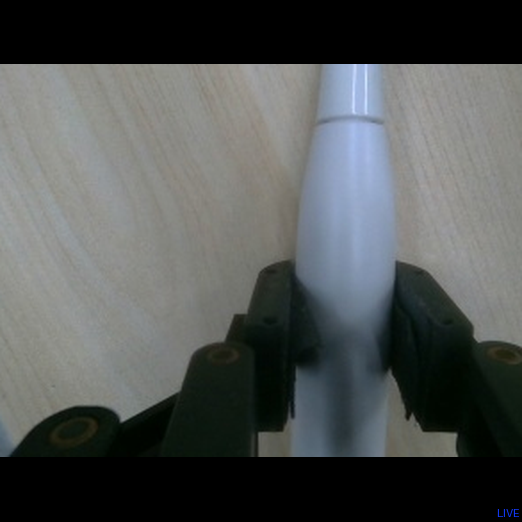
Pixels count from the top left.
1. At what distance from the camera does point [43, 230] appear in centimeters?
11.6 centimetres.
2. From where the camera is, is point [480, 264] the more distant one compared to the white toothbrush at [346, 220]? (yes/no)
Yes
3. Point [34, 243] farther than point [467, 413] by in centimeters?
By about 5.1 centimetres.
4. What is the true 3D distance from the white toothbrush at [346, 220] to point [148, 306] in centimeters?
Close to 6.6 centimetres.
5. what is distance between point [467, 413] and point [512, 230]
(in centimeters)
~5.9 centimetres
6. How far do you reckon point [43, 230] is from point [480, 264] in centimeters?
I get 12.4 centimetres.
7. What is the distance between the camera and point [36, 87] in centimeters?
It's 10.8 centimetres away.
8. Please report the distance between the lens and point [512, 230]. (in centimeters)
The depth is 10.1 centimetres.
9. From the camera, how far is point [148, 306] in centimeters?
About 11.7 centimetres from the camera.
